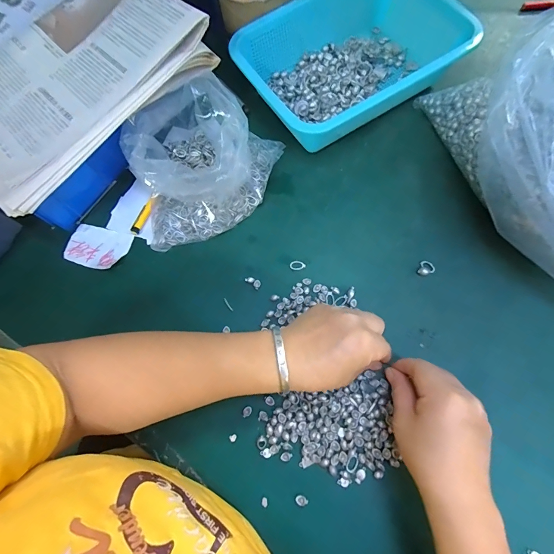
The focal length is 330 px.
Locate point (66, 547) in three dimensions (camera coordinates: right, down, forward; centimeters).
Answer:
(-10.2, 13.1, 15.8)

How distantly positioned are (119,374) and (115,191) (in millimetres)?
277

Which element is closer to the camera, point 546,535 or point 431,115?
point 546,535

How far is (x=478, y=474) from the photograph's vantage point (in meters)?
0.240

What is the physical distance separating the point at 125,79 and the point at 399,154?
327 mm

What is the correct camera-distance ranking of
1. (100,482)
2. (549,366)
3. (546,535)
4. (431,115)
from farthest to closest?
(431,115)
(549,366)
(546,535)
(100,482)

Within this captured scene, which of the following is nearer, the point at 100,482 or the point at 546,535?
the point at 100,482

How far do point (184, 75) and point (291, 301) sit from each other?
27.6cm

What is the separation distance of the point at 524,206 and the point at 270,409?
31.3 centimetres

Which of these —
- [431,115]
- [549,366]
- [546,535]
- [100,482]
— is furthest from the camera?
[431,115]

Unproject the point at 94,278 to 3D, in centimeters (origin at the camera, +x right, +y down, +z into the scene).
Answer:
(-21.7, 0.1, 39.0)

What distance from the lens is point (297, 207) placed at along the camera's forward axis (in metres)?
0.408

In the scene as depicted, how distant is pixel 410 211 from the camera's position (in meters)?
0.397

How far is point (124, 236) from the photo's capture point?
15.98 inches

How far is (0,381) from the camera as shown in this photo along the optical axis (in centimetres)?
20.7

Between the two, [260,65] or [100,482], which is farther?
[260,65]

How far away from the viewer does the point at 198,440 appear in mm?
329

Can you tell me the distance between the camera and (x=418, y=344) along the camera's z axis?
34.3 centimetres

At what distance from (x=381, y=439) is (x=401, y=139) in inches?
13.96

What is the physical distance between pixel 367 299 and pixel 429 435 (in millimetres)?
148

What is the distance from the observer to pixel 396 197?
15.94 inches

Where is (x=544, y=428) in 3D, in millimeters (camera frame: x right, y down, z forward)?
(256, 146, 314)

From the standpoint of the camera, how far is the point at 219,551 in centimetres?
21.8
